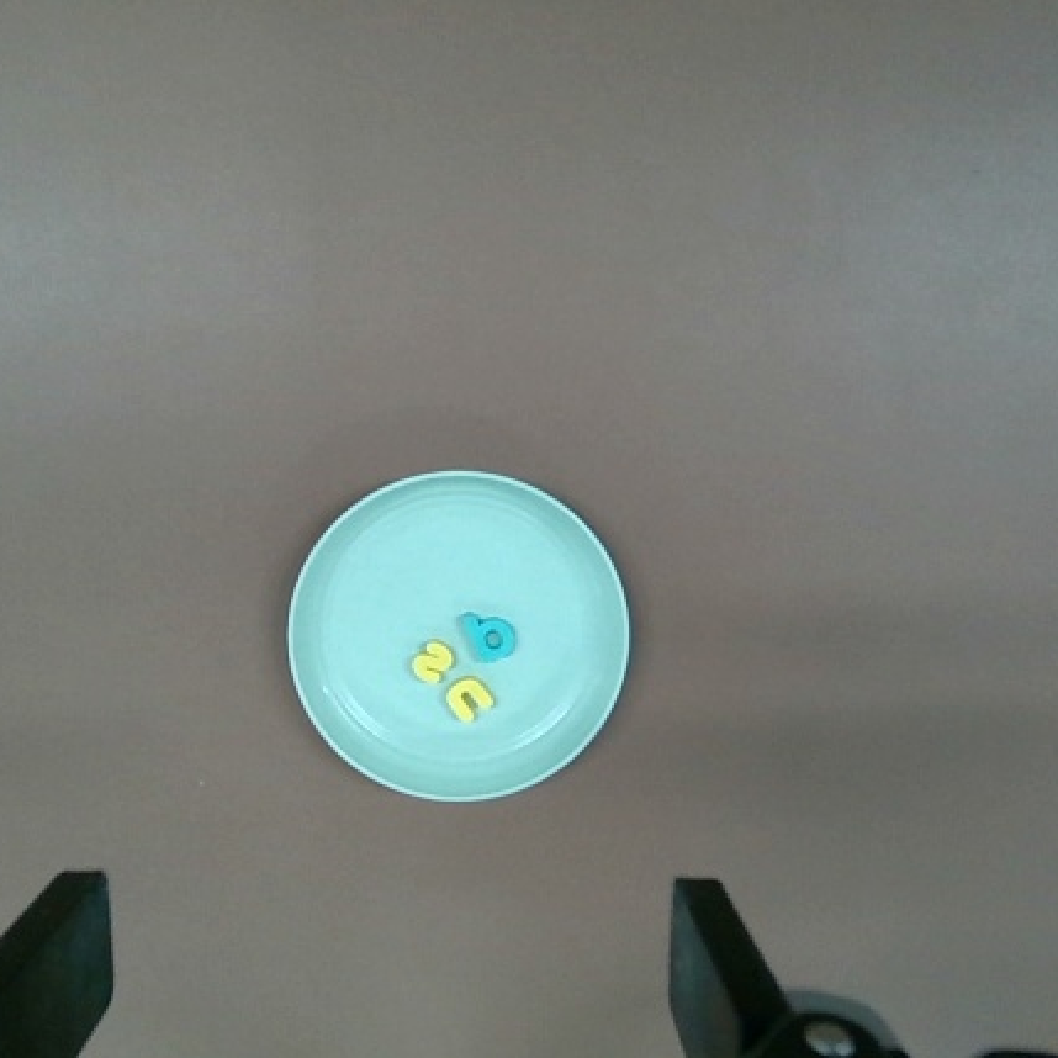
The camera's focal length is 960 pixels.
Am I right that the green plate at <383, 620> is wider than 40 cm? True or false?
false
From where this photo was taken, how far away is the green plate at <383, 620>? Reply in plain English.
The depth of the green plate at <383, 620> is 57 cm.
